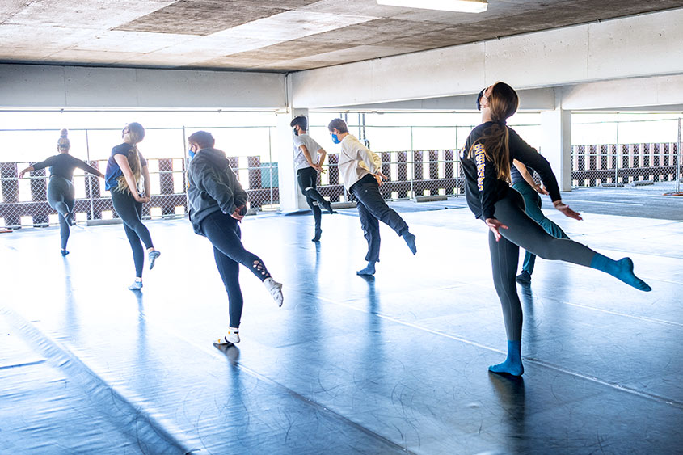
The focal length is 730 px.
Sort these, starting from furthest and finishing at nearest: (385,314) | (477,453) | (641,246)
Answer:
(641,246), (385,314), (477,453)

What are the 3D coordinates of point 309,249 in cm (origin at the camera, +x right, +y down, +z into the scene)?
(-40, 27, 912)

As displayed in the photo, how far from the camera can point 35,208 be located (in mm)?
13609

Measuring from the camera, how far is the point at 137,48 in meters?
10.8

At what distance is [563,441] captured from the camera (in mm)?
3049

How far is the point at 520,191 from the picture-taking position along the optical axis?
6156 millimetres

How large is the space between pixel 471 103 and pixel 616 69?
9883 millimetres

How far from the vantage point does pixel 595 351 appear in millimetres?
4316

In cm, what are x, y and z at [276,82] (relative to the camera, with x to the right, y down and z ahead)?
(-137, -304, 1519)

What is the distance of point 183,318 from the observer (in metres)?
5.51

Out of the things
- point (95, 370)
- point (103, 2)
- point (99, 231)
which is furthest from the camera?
point (99, 231)

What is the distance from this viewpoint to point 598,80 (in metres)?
9.86

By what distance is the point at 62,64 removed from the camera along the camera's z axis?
41.5 ft

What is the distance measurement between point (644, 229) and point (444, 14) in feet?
14.6

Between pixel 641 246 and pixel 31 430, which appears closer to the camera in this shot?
pixel 31 430

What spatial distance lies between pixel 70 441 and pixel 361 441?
1283 mm

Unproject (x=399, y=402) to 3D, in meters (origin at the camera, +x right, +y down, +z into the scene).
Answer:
(0.29, 0.86, 3.57)

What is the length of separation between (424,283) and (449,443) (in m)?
3.62

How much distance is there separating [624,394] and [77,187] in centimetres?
1249

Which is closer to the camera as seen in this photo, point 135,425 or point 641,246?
point 135,425

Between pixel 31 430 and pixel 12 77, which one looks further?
pixel 12 77

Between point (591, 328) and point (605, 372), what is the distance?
0.97 meters

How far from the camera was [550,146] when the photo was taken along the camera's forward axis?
1942 centimetres
